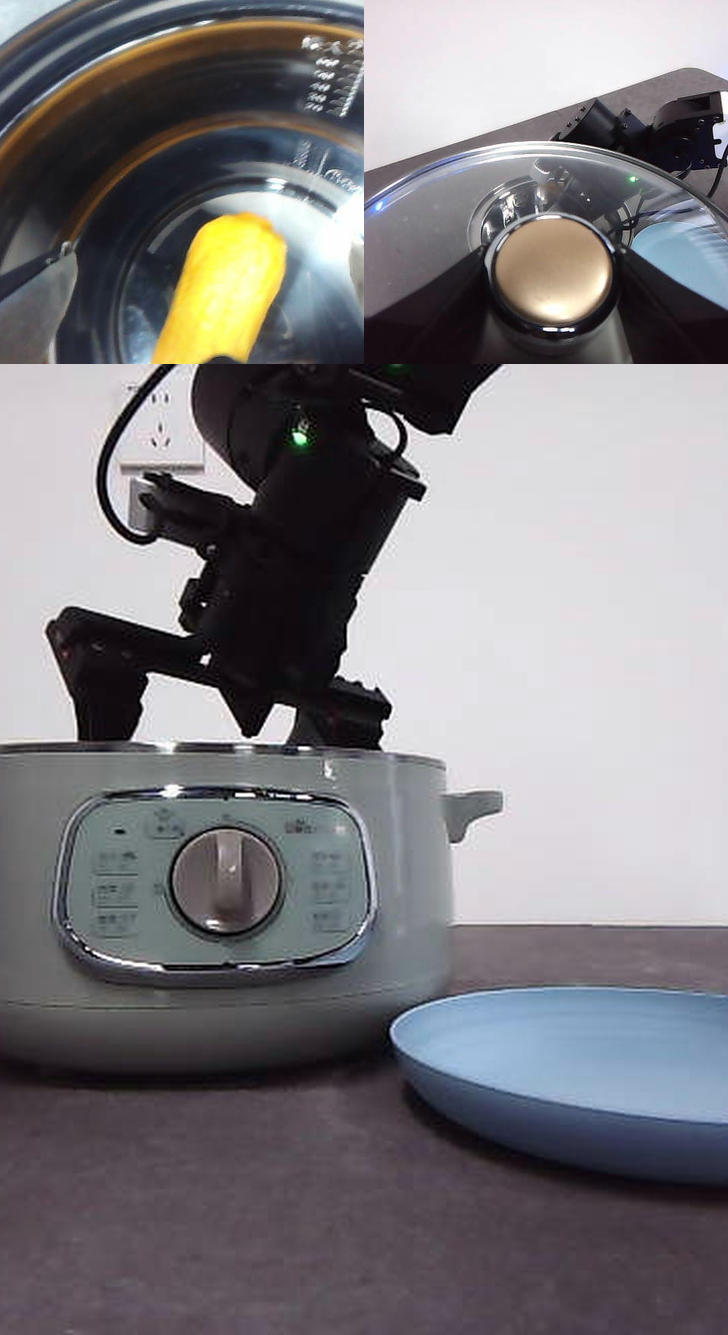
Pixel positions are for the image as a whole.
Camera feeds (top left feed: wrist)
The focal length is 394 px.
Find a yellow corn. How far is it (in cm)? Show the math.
Location: (226, 294)
Edge pixels: (175, 293), (262, 322)
Size in pixels = √((262 - 175)² + (322 - 293)²) = 92 px
Real size ≈ 3.7 cm
Distance = focal length · real size / size in pixels = 394 · 3.7 / 92 = 15.8 cm
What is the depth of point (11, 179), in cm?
14.7
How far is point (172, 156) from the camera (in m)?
0.20
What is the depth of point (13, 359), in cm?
8.6
